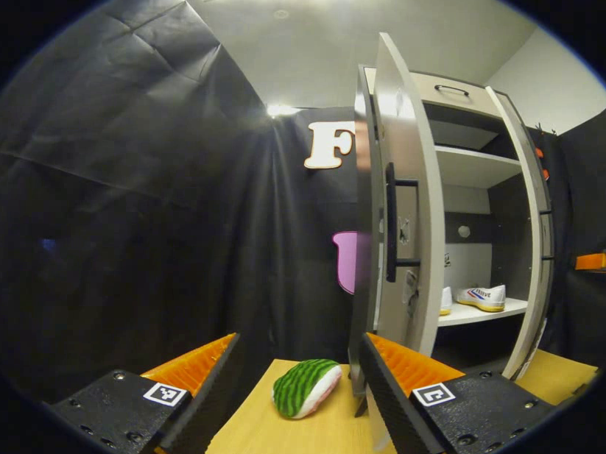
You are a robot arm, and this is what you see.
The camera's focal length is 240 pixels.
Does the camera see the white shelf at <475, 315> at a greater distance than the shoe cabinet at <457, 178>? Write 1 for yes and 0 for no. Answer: 0
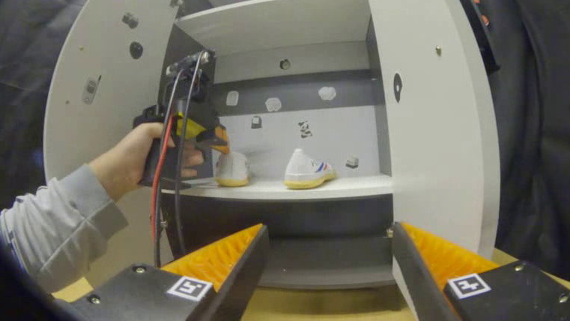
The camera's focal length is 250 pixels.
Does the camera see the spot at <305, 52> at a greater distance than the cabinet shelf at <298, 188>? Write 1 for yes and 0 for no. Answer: 1
